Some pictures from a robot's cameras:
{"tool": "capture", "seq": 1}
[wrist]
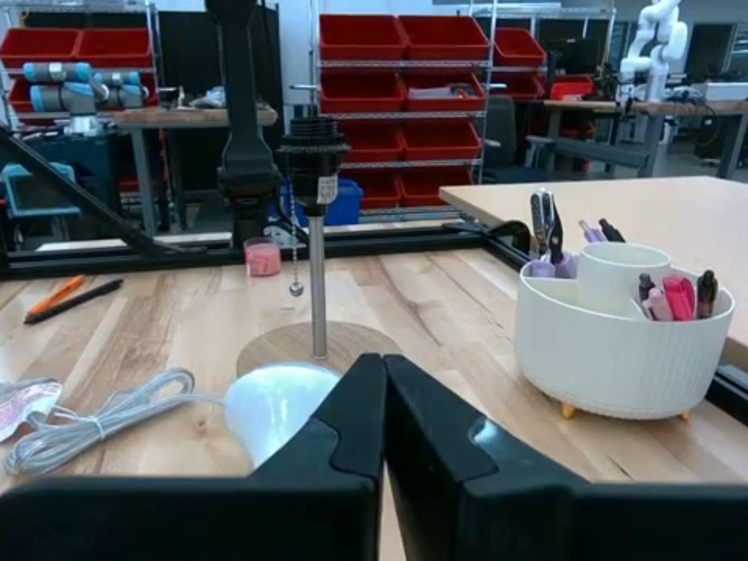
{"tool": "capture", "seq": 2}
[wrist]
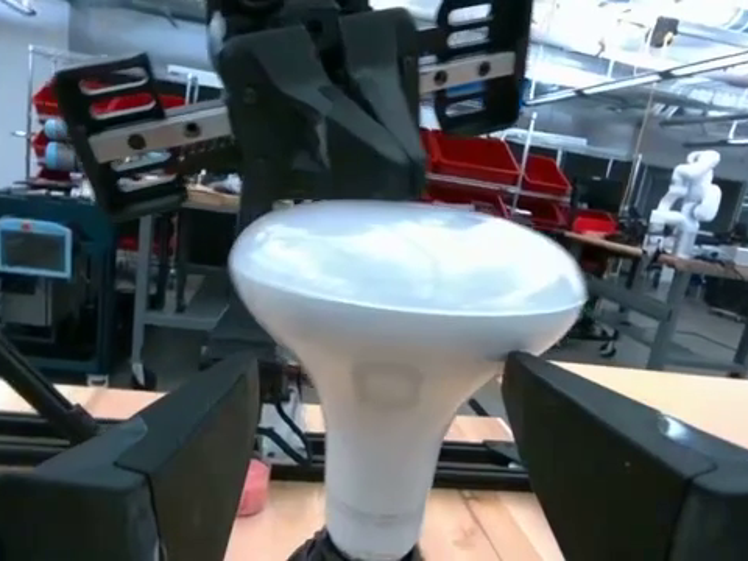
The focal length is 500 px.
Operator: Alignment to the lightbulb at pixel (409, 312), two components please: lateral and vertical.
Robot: Before approaching the lightbulb at pixel (409, 312), the arm must first move 5 mm right and 12 mm up.
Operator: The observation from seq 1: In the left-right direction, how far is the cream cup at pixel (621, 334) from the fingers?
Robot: The side-to-side move that centers the gripper on the cream cup at pixel (621, 334) is 182 mm right.
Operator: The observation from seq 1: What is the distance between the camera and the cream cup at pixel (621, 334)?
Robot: Measured from the camera, the cream cup at pixel (621, 334) is 338 mm away.
